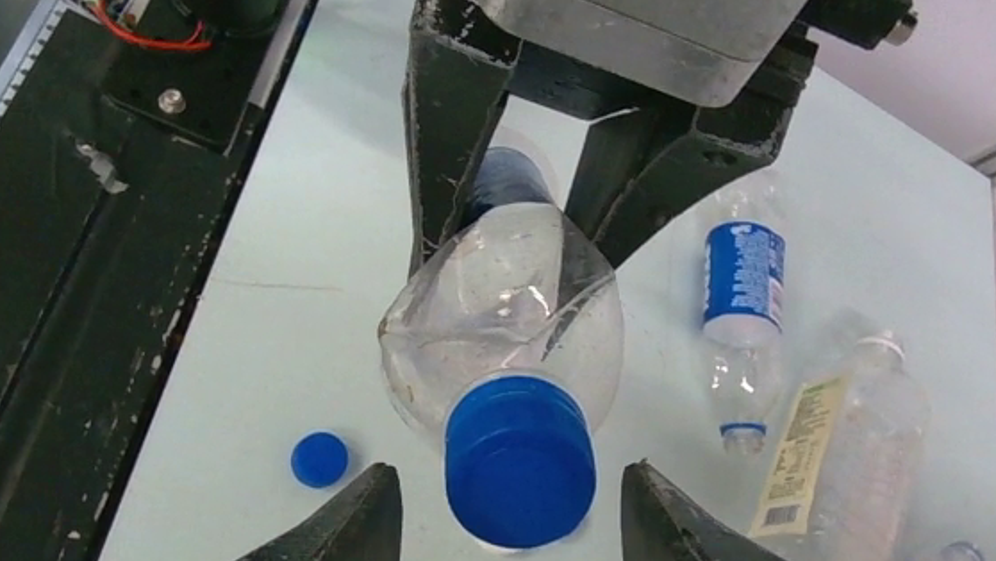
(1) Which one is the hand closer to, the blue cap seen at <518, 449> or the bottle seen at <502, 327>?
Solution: The blue cap
